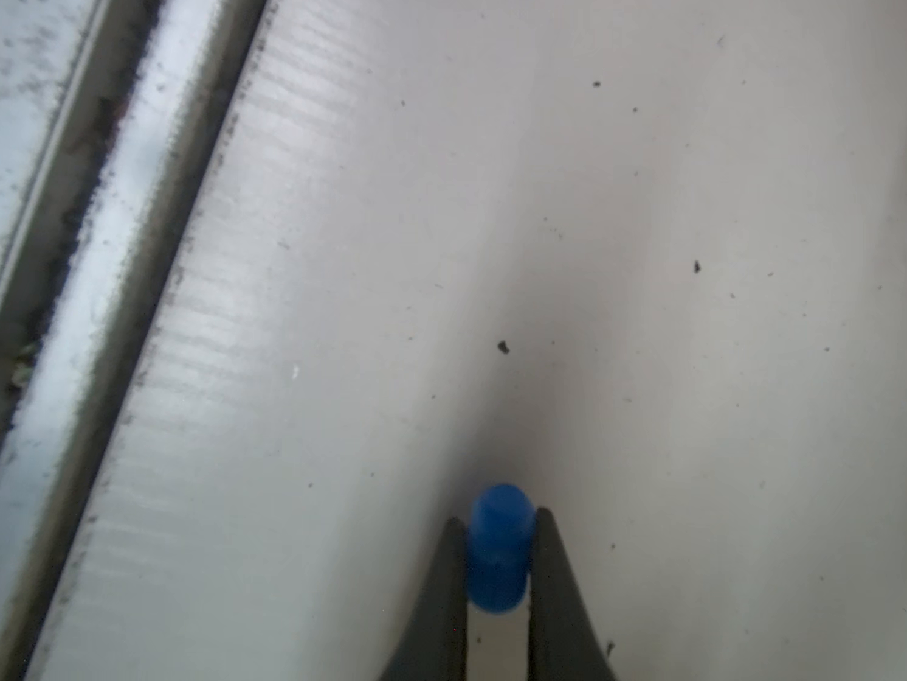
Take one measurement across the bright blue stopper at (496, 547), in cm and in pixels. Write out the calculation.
True size: about 1.2 cm
Edges: (467, 544), (529, 552)
Size in pixels = sqrt((529 - 467)^2 + (552 - 544)^2) = 63 px
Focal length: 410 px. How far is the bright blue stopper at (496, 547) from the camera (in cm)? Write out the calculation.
Depth = focal length * true size / size in pixels = 410 * 1.2 / 63 = 7.8 cm
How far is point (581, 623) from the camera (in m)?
0.060
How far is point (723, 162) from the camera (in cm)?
11.4
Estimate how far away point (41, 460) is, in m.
0.080
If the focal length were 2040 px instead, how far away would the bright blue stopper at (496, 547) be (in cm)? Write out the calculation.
Depth = focal length * true size / size in pixels = 2040 * 1.2 / 63 = 38.9 cm
